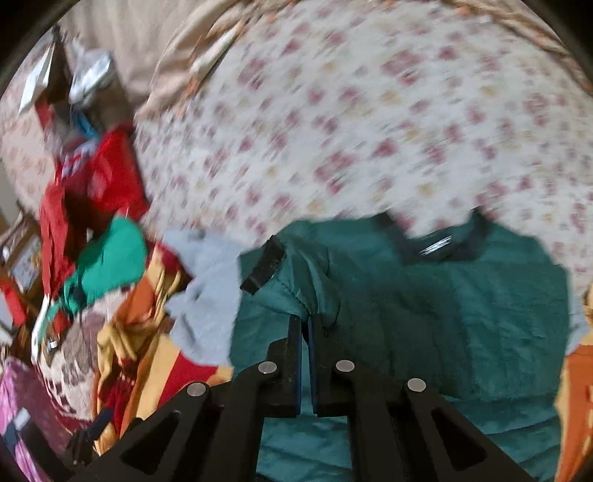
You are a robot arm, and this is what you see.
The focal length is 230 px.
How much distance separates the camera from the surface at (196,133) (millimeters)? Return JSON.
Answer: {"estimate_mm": 416}
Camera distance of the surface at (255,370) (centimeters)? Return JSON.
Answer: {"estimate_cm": 7.3}
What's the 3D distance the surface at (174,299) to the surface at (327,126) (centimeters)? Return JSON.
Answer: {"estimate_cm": 38.1}
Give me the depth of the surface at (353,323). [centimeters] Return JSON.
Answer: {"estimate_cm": 15.4}
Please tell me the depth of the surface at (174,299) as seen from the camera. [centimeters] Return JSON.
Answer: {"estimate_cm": 35.2}
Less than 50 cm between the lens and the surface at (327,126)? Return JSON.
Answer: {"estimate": true}
